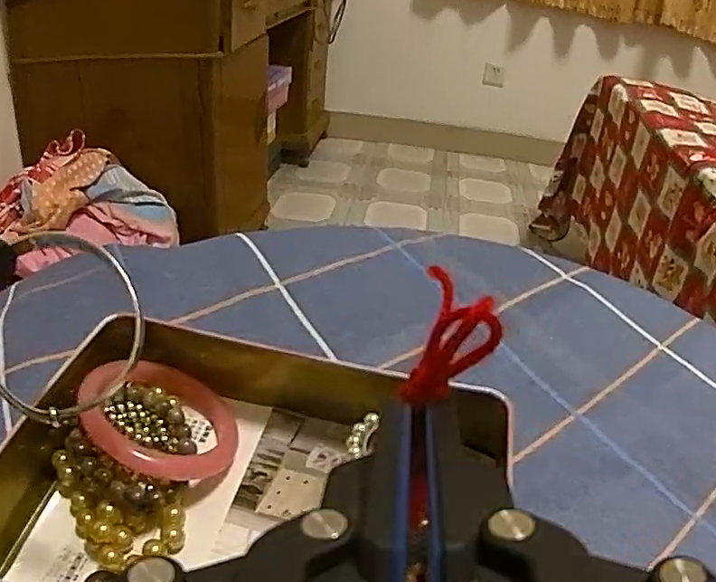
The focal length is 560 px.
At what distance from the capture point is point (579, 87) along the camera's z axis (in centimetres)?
204.1

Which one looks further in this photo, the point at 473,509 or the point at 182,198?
the point at 182,198

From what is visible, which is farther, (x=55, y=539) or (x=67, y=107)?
(x=67, y=107)

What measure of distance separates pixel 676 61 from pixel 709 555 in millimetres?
2292

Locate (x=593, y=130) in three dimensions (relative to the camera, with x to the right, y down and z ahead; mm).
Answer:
(594, -408, 1280)

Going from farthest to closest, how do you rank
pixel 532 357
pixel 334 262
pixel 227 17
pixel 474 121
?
1. pixel 474 121
2. pixel 227 17
3. pixel 334 262
4. pixel 532 357

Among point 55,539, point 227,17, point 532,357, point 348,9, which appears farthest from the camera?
point 348,9

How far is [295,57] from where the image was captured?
1790 millimetres

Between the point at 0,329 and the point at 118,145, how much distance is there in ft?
3.287

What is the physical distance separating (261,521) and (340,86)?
221.2cm

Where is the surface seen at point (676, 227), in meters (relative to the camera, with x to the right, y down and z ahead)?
(0.491, -0.097, 0.754)

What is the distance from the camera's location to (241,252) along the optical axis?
0.387 meters

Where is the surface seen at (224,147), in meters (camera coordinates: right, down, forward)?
(-0.306, -0.322, 1.205)

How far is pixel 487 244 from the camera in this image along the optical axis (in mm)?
413

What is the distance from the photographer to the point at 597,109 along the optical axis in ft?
4.155

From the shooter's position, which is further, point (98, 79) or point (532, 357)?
point (98, 79)

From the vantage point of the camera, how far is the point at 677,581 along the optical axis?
0.059m

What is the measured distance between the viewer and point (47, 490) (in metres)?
0.222

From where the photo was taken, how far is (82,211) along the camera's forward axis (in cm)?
106.8

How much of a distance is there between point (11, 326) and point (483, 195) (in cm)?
181.5

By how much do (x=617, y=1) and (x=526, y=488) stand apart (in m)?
2.109

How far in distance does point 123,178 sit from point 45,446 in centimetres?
105.4

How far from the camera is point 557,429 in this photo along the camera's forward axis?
277 millimetres
